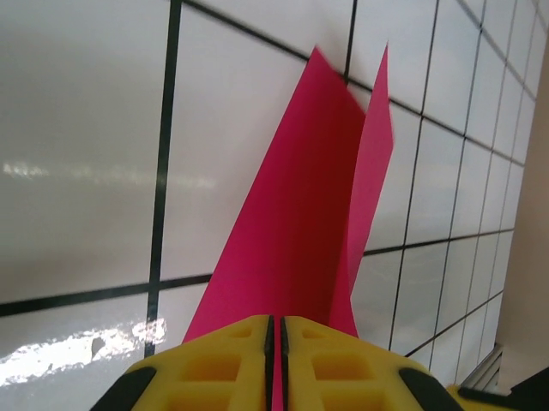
Tell me the distance between the camera and the spot at pixel column 423, row 295.
Roughly 11.9 inches
depth from camera for the spot at pixel column 148, row 186
Roughly 4.5 inches
Is the camera closer to the spot at pixel column 511, row 29 than to the spot at pixel column 93, row 360? (Y/N)
N
Find the depth of the spot at pixel column 134, row 106.
Roughly 4.2 inches
Find the depth of the spot at pixel column 521, row 178.
Roughly 20.6 inches
